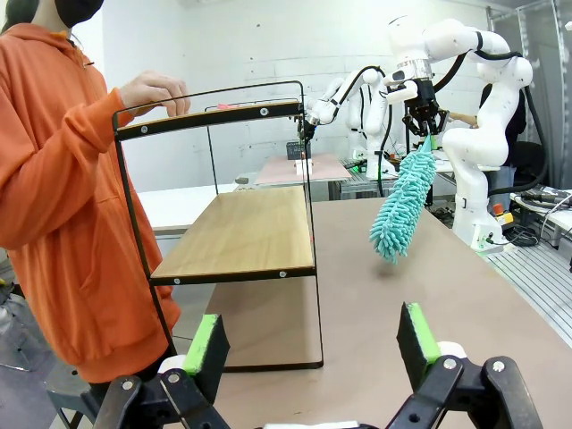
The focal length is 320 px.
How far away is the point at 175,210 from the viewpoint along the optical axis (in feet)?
4.116

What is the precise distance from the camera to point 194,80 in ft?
11.140

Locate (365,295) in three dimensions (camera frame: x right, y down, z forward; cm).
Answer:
(14.7, 14.0, 57.4)

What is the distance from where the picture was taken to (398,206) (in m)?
0.635

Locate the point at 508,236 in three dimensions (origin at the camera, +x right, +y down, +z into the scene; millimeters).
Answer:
(807, 62, 979)

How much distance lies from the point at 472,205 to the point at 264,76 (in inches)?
120.84

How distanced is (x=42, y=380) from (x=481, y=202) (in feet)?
7.699

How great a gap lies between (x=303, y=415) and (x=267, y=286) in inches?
12.73

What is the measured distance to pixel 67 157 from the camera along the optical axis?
0.349 m

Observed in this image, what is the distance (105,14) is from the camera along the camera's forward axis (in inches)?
61.45

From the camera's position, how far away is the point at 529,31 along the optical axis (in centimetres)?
251.0

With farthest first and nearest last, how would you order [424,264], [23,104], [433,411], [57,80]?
[424,264] → [57,80] → [23,104] → [433,411]

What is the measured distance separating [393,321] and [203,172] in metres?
3.447

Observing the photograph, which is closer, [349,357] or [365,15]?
[349,357]

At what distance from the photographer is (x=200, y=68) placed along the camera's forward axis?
11.006 feet

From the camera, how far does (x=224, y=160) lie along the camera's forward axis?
3.694 metres

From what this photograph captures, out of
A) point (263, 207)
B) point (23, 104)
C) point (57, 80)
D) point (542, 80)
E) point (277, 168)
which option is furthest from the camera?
point (542, 80)

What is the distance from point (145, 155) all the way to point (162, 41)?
120.2 centimetres

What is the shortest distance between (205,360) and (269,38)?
381.2 centimetres

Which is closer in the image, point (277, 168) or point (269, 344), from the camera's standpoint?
point (269, 344)

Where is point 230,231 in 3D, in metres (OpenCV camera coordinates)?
(-0.086, 0.018, 0.495)

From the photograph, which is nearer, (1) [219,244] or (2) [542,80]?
(1) [219,244]

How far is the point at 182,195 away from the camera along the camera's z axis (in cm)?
151.0
